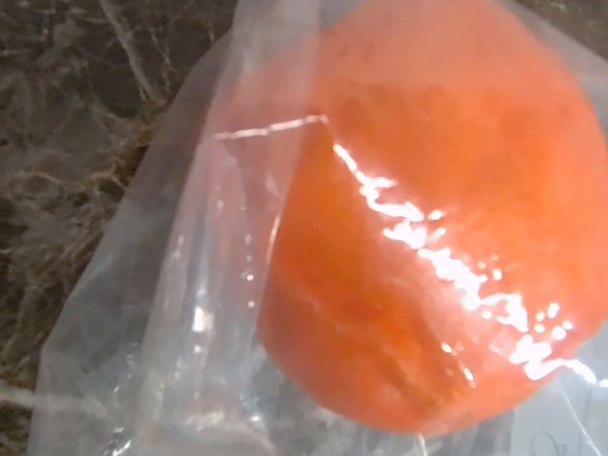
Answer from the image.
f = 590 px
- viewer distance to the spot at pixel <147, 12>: 131 millimeters.
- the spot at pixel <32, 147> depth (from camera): 120 millimeters.
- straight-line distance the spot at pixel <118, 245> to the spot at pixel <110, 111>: 28 millimeters.
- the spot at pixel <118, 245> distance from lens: 128 millimeters.
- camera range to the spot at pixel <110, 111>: 128 millimeters.
